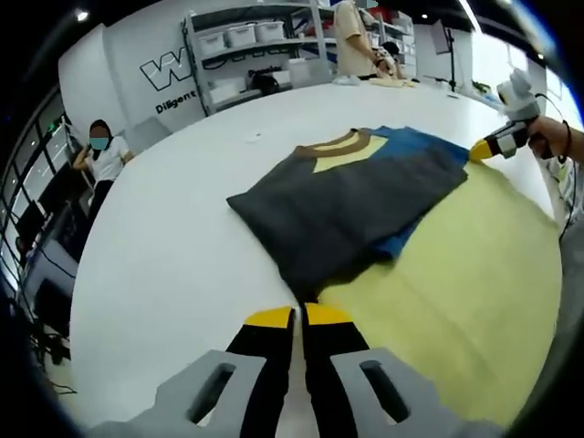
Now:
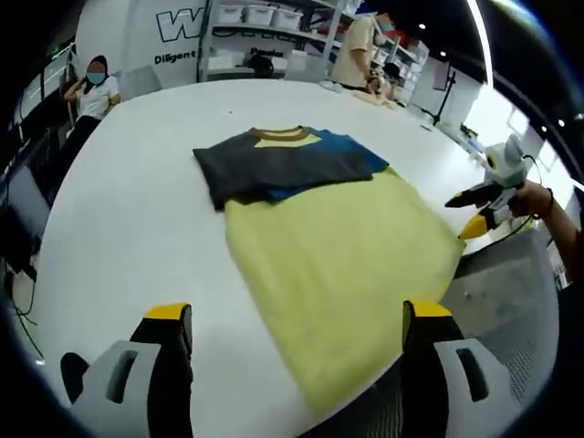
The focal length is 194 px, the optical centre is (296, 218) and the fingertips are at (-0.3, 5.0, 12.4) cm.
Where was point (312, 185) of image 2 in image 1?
[422, 213]
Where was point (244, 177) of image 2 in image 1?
[325, 227]
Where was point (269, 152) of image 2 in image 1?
[340, 175]
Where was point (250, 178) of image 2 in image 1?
[339, 229]
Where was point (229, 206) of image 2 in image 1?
[328, 294]
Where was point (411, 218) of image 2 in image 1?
[517, 217]
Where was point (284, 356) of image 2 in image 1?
out of view
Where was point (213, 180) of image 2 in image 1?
[281, 248]
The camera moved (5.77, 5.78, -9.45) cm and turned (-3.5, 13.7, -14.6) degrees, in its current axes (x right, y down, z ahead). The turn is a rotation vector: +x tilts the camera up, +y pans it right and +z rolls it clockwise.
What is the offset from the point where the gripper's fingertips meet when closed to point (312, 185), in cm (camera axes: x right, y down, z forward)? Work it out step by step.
Match in image 1: (422, 213)
Lens distortion: too large to triangulate
Estimated depth ≈ 28.3 cm
Right of the camera = (x - centre x) · depth / focal length = (312 - 296) · 28.3 / 194 = 2.3 cm
Down from the camera = (y - centre y) · depth / focal length = (185 - 218) · 28.3 / 194 = -4.8 cm
From the fingertips = (right, down, depth) - fingertips = (2.3, -4.8, 28.3) - (-0.3, 5.0, 12.4) = (2.6, -9.8, 15.9) cm
Would closing now pinch that exact spot? no
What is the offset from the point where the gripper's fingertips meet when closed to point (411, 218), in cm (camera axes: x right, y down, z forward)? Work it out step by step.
Match in image 1: (517, 217)
Lens distortion: too large to triangulate
Estimated depth ≈ 28.5 cm
Right of the camera ≈ 19.1 cm
Down from the camera ≈ -0.1 cm
From the fingertips = (right, down, depth) - fingertips = (19.1, -0.1, 28.5) - (-0.3, 5.0, 12.4) = (19.4, -5.1, 16.1) cm
Would closing now pinch that exact spot? no
